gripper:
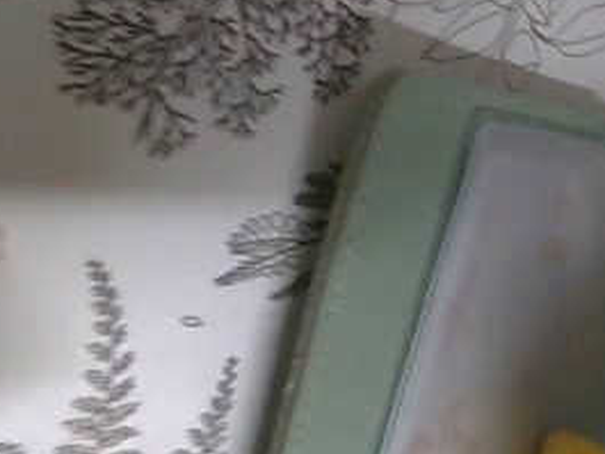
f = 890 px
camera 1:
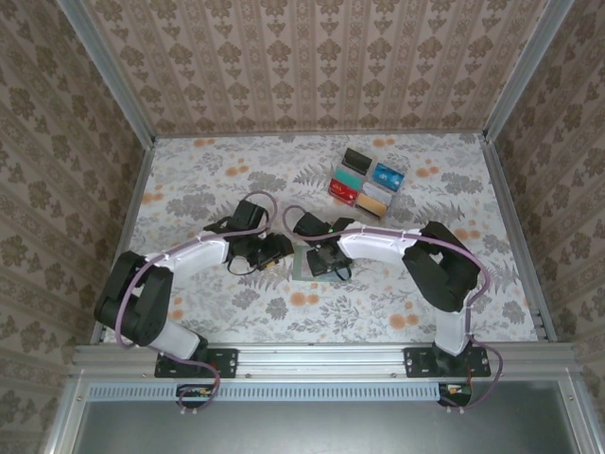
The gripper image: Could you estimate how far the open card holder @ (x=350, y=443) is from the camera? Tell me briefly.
Close to 14.5 cm.
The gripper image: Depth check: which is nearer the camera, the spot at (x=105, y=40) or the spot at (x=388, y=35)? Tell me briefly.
The spot at (x=105, y=40) is nearer the lens.
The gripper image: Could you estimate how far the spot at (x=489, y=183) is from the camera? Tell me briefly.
14.5 cm.
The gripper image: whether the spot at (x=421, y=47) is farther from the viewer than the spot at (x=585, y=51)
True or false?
false
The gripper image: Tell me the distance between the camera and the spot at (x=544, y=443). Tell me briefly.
17.4 cm from the camera.
